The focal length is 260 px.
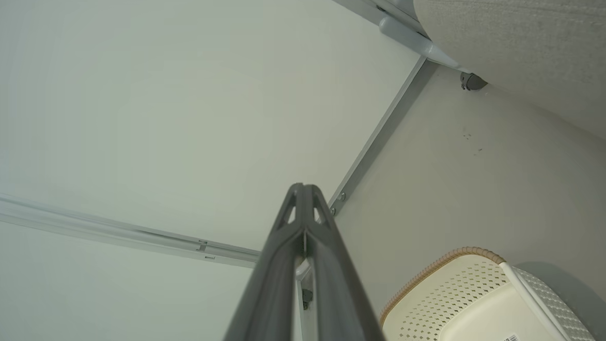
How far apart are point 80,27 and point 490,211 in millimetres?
1042

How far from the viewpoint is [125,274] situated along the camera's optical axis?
29.99 inches

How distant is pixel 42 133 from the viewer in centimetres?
72.6

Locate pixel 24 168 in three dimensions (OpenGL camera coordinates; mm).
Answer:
(-905, 6, -759)

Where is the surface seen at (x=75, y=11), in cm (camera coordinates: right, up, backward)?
(-55.9, 39.2, -57.8)

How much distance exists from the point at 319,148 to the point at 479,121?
0.446 m

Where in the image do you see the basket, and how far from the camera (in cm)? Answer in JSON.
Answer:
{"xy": [482, 306], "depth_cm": 46.1}

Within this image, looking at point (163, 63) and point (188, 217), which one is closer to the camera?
point (163, 63)

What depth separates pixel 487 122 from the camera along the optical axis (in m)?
0.570

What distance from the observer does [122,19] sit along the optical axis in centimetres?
60.4

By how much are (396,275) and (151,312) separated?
0.712 meters

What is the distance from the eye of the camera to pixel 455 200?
59.4 cm

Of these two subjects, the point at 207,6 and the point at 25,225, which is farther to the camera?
the point at 25,225

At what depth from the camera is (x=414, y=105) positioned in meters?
0.822

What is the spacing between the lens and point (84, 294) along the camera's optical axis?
692 millimetres

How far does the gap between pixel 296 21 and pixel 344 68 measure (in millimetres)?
181

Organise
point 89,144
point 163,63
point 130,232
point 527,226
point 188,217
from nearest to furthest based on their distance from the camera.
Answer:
point 527,226 → point 163,63 → point 89,144 → point 130,232 → point 188,217

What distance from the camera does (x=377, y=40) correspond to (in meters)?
0.684
